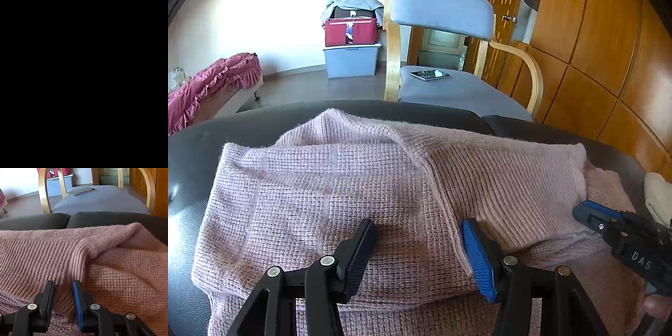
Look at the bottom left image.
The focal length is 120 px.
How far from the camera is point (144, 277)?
0.12 metres

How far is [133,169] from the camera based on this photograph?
1842 millimetres

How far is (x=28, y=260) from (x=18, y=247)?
0.03 m

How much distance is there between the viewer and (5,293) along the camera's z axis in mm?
101

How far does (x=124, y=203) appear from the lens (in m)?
0.51

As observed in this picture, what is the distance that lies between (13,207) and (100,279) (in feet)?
7.57

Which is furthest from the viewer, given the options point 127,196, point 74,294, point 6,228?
point 127,196

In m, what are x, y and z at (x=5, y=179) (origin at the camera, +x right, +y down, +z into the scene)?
(-1.576, -1.558, 1.756)

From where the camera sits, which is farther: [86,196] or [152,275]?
[86,196]

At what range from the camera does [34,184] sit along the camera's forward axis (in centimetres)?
197.9

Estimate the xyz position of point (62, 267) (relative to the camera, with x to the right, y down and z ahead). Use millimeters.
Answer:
(-23, 16, 121)

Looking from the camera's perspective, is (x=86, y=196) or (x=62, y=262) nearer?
(x=62, y=262)

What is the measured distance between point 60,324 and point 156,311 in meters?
0.10

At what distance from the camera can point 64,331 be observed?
9.4cm

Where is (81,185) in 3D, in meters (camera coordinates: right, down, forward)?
(-0.002, -1.303, 2.089)

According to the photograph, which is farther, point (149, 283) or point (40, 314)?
point (149, 283)

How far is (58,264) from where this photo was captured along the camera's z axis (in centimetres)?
12.3

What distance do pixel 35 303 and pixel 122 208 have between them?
49.9 cm

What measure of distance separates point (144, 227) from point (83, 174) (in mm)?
2279

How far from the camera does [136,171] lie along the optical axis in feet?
5.66

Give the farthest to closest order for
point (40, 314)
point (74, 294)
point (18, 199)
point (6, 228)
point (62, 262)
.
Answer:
1. point (18, 199)
2. point (6, 228)
3. point (62, 262)
4. point (74, 294)
5. point (40, 314)

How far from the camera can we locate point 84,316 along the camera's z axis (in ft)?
0.24

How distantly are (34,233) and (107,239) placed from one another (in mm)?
96
